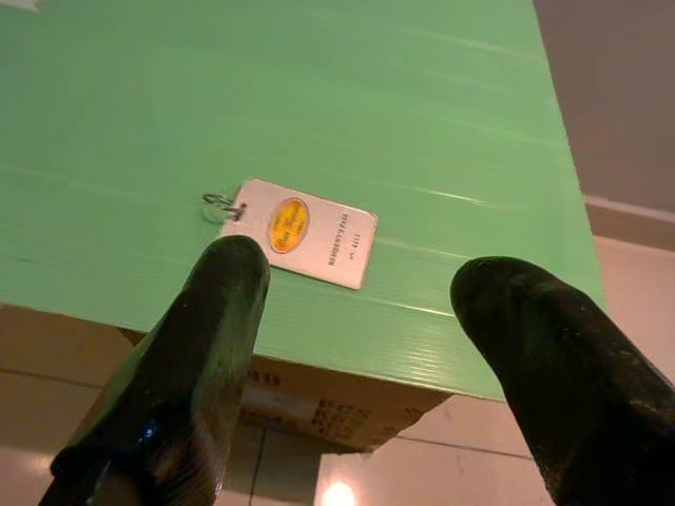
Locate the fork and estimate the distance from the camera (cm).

not in frame

